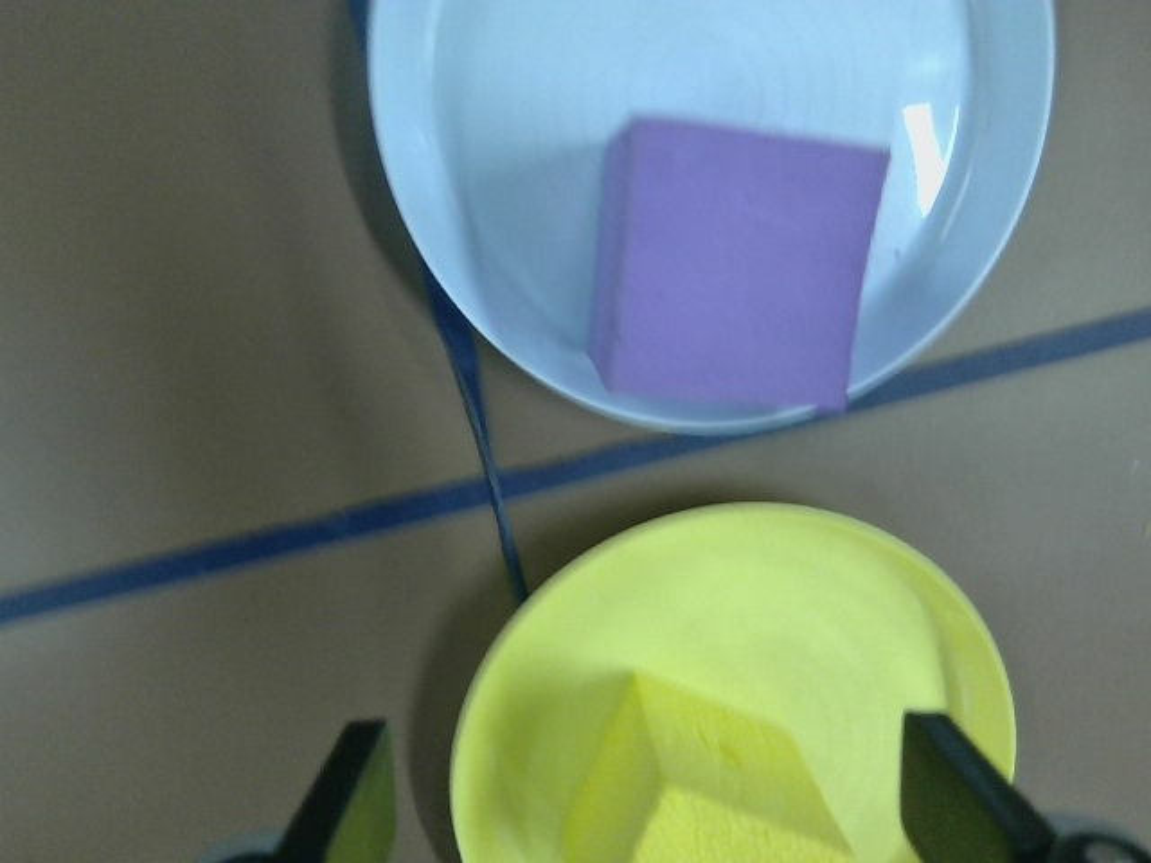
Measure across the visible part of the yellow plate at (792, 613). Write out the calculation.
Physical span ~ 17.5 cm
Opposite edges: (473, 683), (1008, 683)
Span in the image = 1008 - 473 = 535 px
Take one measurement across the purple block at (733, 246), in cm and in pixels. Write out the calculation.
Physical span ~ 5.9 cm
Opposite edges: (712, 402), (750, 133)
Span in the image = sqrt((750 - 712)**2 + (402 - 133)**2) = 272 px
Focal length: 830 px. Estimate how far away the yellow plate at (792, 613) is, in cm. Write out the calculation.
Distance from the camera = focal length * physical span / span in the image = 830 * 17.5 / 535 = 27.1 cm
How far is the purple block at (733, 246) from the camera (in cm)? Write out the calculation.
Distance from the camera = focal length * physical span / span in the image = 830 * 5.9 / 272 = 18.0 cm
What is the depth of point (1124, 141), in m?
0.258
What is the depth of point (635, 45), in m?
0.240
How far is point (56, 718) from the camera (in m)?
0.272
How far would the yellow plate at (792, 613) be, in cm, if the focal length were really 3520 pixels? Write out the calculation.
Distance from the camera = focal length * physical span / span in the image = 3520 * 17.5 / 535 = 115.1 cm
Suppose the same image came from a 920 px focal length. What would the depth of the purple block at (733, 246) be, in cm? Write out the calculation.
Distance from the camera = focal length * physical span / span in the image = 920 * 5.9 / 272 = 20.0 cm
